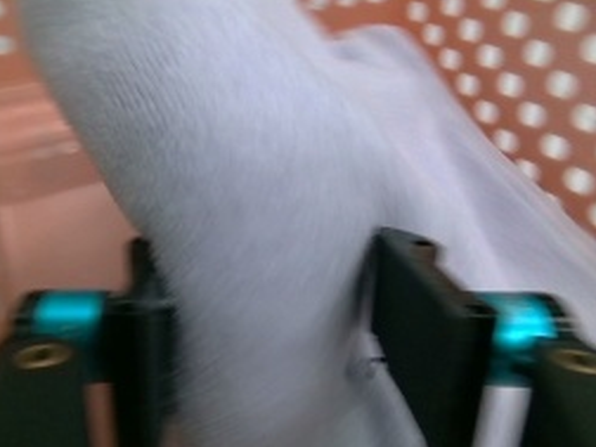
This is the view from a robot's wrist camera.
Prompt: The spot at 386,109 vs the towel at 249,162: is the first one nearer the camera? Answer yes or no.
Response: no

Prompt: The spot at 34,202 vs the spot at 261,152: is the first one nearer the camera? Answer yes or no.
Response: no

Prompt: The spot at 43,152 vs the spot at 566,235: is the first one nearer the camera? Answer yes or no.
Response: yes

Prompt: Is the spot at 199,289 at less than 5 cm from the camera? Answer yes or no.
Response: no

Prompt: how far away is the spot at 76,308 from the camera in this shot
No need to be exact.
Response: approximately 8 cm

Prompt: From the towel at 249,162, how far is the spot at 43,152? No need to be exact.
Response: approximately 14 cm

